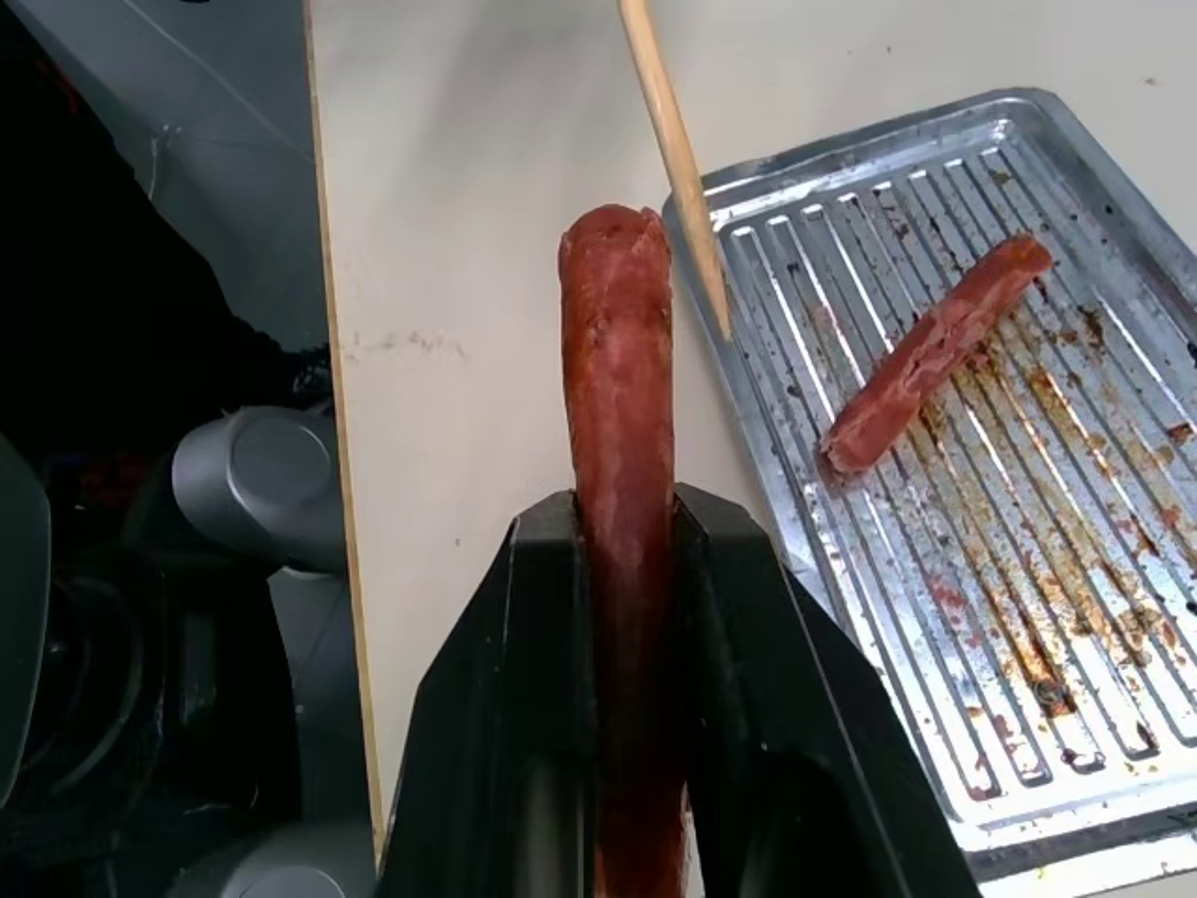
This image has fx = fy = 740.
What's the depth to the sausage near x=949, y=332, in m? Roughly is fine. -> The camera is 0.20 m from the sausage near x=949, y=332.
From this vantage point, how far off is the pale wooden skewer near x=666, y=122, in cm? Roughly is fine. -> Somewhere near 12 cm.
